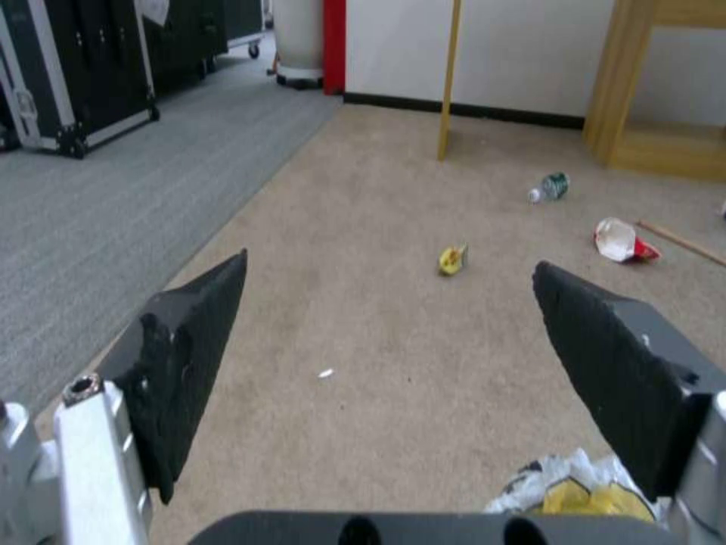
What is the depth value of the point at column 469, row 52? 1865 mm.
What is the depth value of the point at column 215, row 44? 2301 mm.
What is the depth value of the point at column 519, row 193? 1254 mm.
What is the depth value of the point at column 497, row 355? 706 mm.
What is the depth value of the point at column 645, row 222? 1095 mm.
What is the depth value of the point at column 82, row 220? 1007 mm.
